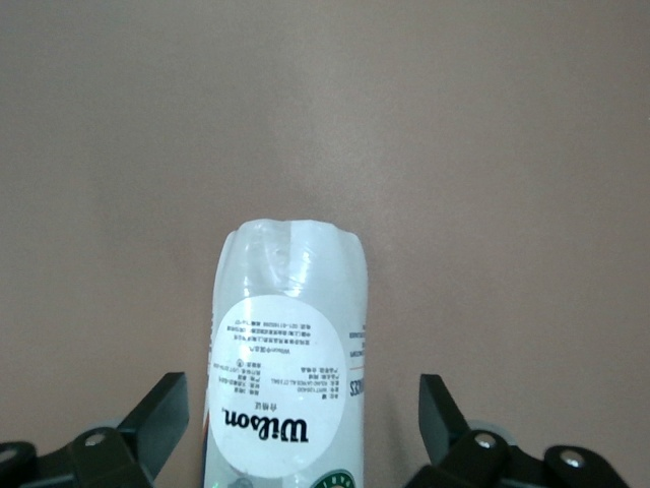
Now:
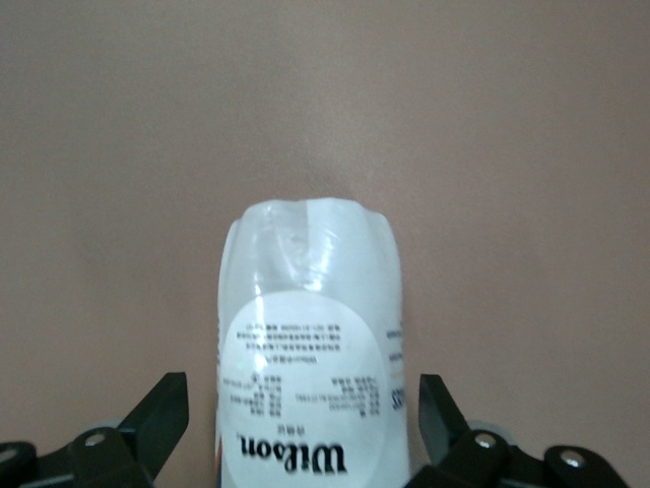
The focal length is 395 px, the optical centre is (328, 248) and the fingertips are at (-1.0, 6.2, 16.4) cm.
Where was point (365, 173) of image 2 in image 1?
[347, 194]
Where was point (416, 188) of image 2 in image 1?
[391, 211]
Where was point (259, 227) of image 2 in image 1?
[251, 240]
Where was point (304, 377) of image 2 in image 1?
[279, 365]
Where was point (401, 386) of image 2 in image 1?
[360, 378]
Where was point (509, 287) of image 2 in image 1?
[464, 301]
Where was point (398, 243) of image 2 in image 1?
[368, 259]
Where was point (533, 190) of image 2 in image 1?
[491, 220]
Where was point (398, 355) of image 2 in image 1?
[359, 352]
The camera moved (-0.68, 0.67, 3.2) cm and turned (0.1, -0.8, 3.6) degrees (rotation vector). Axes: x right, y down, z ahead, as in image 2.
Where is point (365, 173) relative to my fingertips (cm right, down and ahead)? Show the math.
In image 1: (347, 194)
Lens distortion: small
Without the rotation = (347, 194) rotated by (-0.1, 0.8, -3.6) degrees = (349, 193)
Disparity in y = 193 - 173 = 20 px
Pixels from centre = 193 - 248 = -55 px
Depth = (focal length · move down - pixels from centre · move ahead) / disparity = (395 · 0.67 - (-55) · 3.2) / 20 = (264.65 - (-176)) / 20 = 440.65 / 20 = 22.0 cm
Right of the camera = (x - centre x) · depth / focal length = (365 - 328) · 22.0 / 395 = 2.1 cm
Down from the camera = (y - centre y) · depth / focal length = (173 - 248) · 22.0 / 395 = -4.2 cm
From the fingertips = (right, down, depth) - fingertips = (2.1, -4.2, 22.0) - (-1.0, 6.2, 16.4) = (3.1, -10.4, 5.6) cm
Would the fingertips close on that exact spot? no
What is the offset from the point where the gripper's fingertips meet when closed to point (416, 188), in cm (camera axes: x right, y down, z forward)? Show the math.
In image 1: (391, 211)
Lens distortion: small
Without the rotation = (391, 211) rotated by (-0.1, 0.8, -3.6) degrees = (394, 208)
Disparity in x = 394 - 416 = -22 px
Pixels from centre = 394 - 328 = 66 px
Depth = (focal length · move right - pixels from centre · move ahead) / disparity = (395 · (-0.68) - 66 · 3.2) / (-22) = (-268.6 - 211.2) / (-22) = -479.8 / (-22) = 21.8 cm
Right of the camera = (x - centre x) · depth / focal length = (416 - 328) · 21.8 / 395 = 4.9 cm
Down from the camera = (y - centre y) · depth / focal length = (188 - 248) · 21.8 / 395 = -3.3 cm
From the fingertips = (right, down, depth) - fingertips = (4.9, -3.3, 21.8) - (-1.0, 6.2, 16.4) = (5.9, -9.5, 5.4) cm
Would the fingertips close on that exact spot? no
